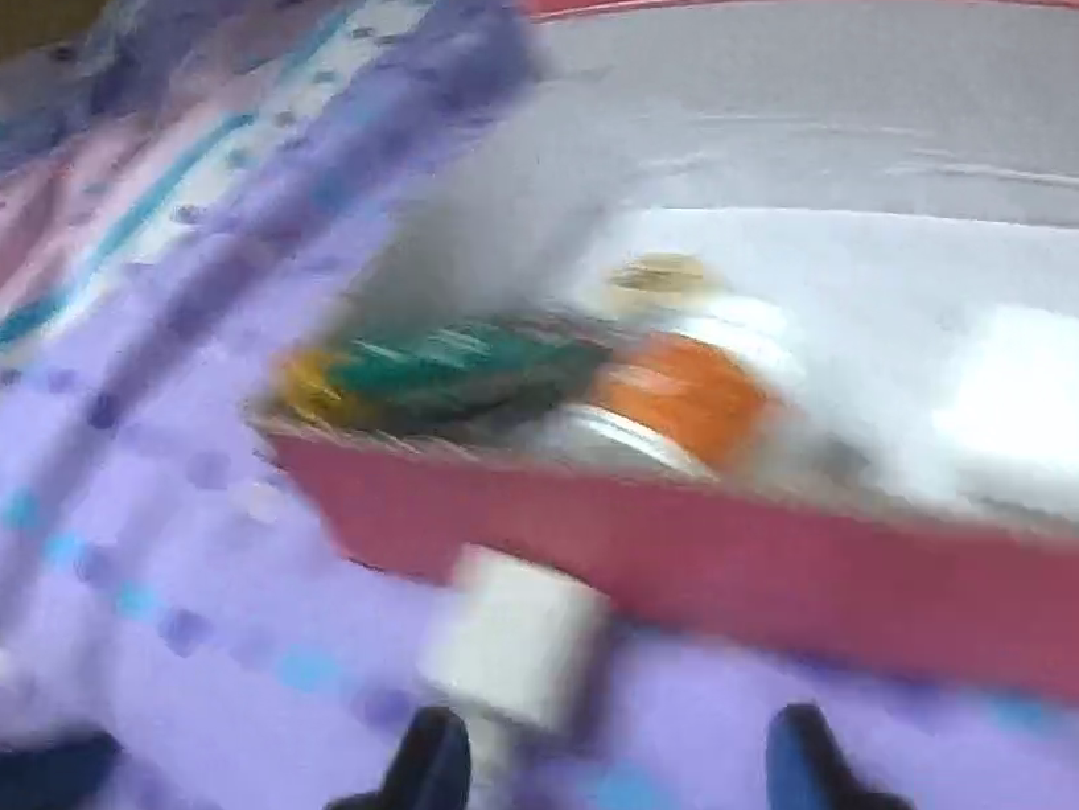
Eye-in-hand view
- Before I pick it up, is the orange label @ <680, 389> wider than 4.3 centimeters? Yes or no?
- no
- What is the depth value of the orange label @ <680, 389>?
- 0.144 meters
